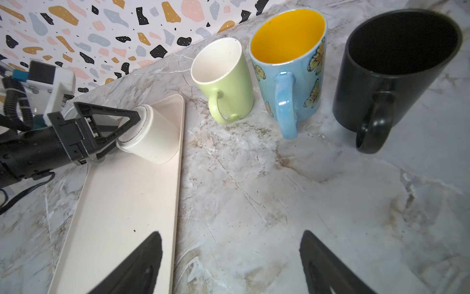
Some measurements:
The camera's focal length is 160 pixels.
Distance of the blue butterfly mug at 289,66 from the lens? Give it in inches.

6.6 in.

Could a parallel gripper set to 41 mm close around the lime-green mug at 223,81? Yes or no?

No.

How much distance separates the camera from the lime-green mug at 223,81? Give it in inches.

8.6 in.

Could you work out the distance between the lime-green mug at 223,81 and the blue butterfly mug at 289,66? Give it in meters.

0.086 m.

